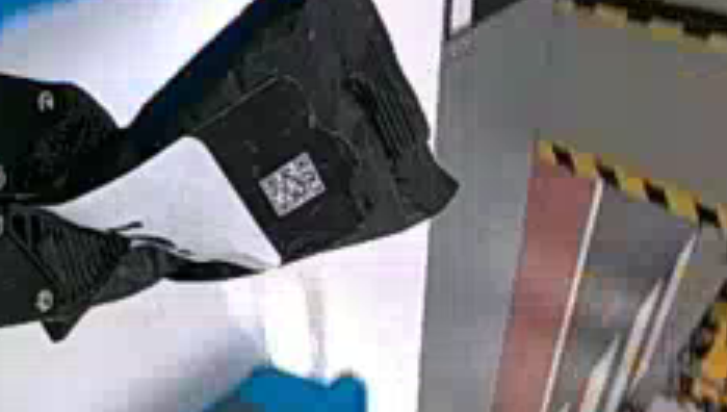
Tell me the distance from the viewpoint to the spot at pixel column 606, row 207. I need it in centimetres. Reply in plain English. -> The depth is 393 cm.
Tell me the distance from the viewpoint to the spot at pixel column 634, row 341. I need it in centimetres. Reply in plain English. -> The depth is 646 cm.
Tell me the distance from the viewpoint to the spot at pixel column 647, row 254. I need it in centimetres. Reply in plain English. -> The depth is 532 cm.
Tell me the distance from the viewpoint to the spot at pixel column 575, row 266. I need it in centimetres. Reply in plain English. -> The depth is 396 cm.
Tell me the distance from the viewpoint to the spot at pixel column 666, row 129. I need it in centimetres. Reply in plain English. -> The depth is 236 cm.
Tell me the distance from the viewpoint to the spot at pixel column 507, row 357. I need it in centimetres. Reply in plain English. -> The depth is 368 cm.
